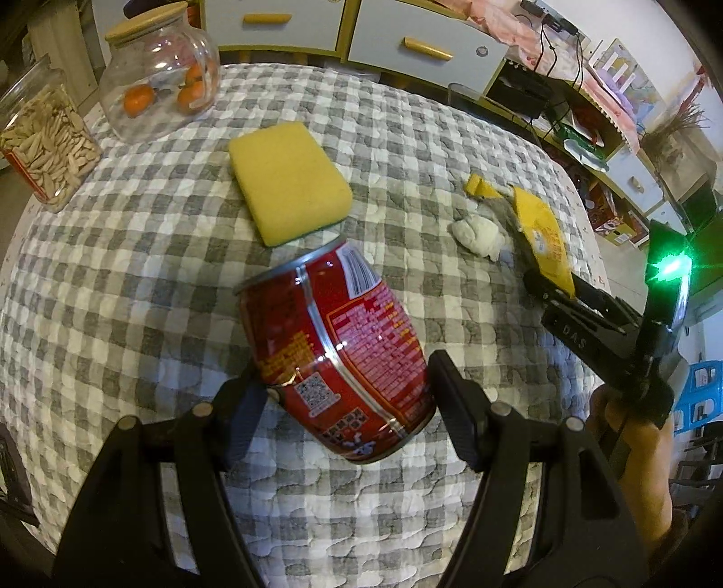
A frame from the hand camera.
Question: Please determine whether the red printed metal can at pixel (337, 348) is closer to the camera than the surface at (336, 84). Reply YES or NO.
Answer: YES.

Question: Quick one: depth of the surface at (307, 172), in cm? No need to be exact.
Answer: Close to 16 cm.

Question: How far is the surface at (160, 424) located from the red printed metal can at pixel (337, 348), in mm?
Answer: Looks like 65 mm.

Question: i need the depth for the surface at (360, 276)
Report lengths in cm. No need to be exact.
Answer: It's 10 cm away.

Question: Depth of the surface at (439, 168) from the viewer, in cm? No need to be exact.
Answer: Around 24 cm.

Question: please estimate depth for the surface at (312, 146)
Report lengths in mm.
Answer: The depth is 171 mm.

